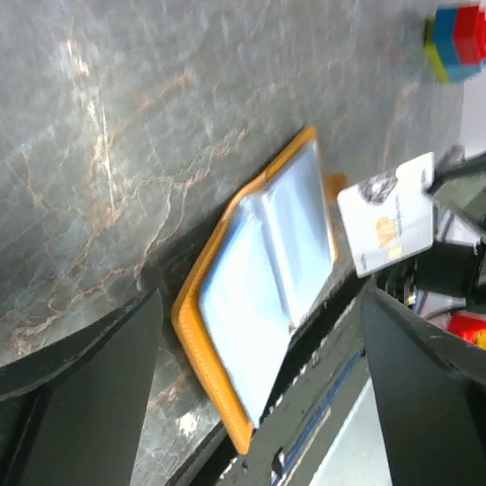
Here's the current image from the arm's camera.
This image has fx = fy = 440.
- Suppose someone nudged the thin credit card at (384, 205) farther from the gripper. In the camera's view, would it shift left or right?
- Right.
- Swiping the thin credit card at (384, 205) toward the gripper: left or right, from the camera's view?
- Left.
